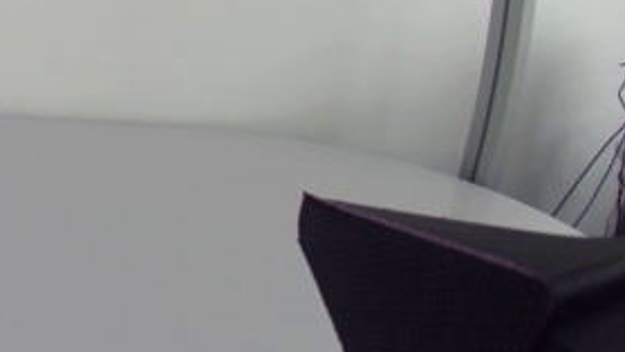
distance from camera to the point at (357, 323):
3.8 in.
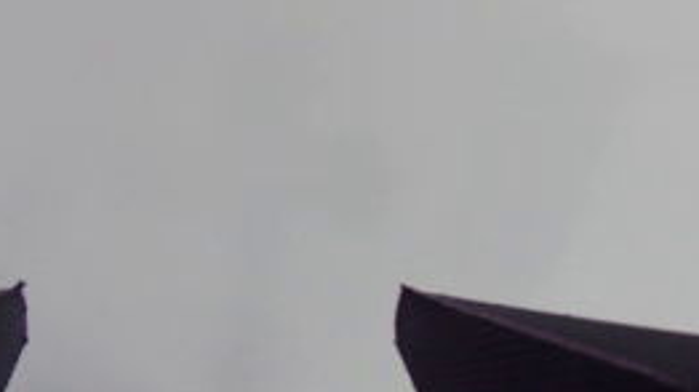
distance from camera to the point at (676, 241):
8.2 in.
